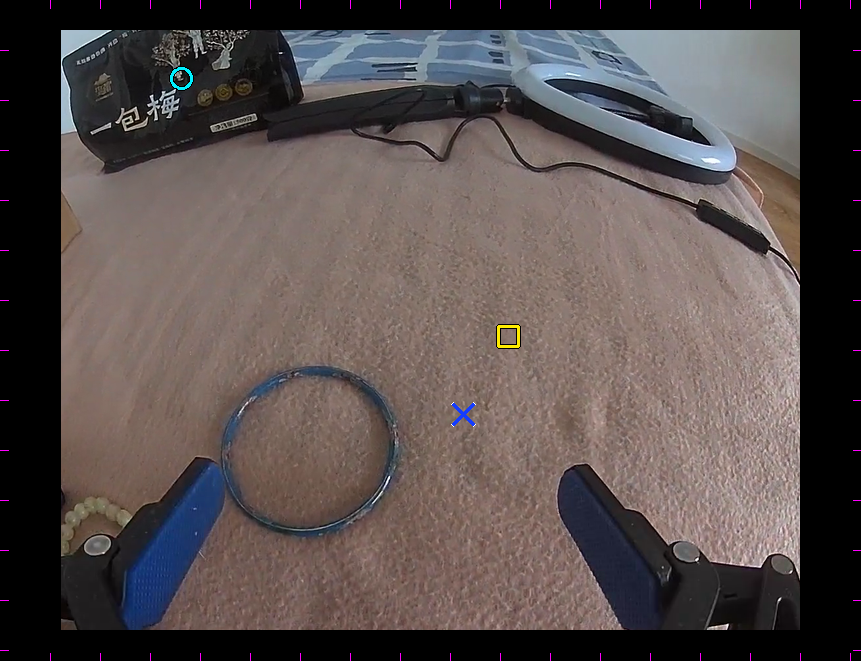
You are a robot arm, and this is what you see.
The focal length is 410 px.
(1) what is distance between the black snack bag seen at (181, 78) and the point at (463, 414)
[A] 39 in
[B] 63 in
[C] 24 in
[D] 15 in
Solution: D
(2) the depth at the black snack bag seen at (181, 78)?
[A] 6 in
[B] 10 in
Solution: B
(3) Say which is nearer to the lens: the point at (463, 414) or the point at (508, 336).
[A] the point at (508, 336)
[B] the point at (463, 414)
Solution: B
